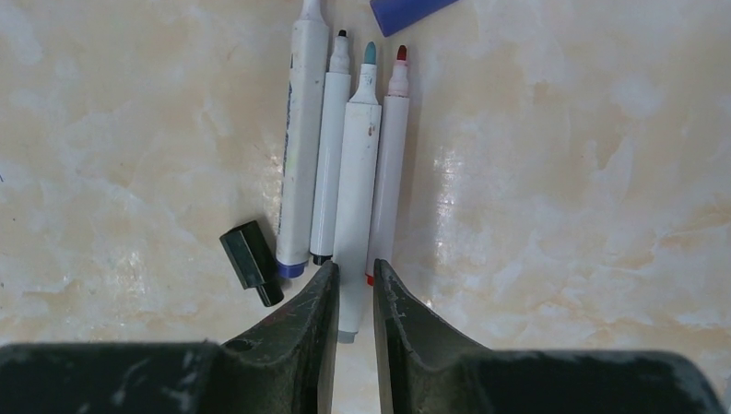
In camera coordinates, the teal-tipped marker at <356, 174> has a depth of 14.4 centimetres.
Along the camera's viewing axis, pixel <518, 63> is 14.2 centimetres out.
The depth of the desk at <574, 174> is 14.9 centimetres.
